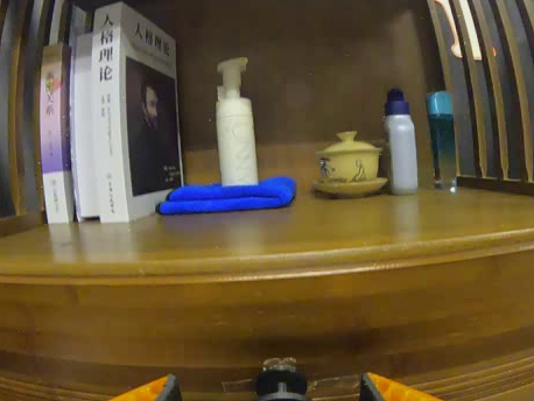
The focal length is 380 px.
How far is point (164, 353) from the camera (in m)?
0.187
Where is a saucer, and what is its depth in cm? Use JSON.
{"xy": [338, 189], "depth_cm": 40.7}
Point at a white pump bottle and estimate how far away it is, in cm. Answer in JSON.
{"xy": [236, 110], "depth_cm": 43.6}
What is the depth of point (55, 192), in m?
0.369
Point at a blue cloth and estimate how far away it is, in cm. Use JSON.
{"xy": [272, 195], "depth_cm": 37.3}
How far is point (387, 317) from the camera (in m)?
0.181
